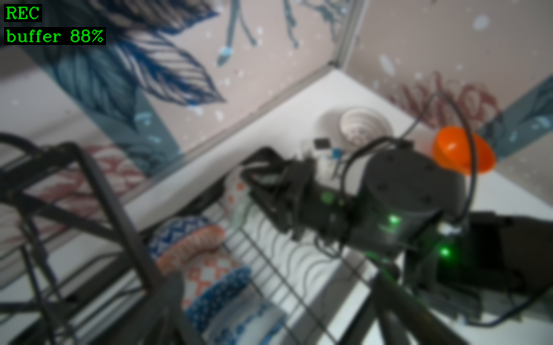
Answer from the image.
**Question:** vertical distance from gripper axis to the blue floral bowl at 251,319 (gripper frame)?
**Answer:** down 13.8 cm

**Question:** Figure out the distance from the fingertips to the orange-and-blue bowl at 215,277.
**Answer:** around 15.2 cm

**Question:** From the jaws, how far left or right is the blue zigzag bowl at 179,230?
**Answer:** left 11.7 cm

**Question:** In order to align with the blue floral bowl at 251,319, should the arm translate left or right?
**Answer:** left

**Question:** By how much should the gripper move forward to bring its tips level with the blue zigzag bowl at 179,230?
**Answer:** around 12.4 cm

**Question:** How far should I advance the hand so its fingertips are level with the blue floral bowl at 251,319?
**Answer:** around 5.6 cm

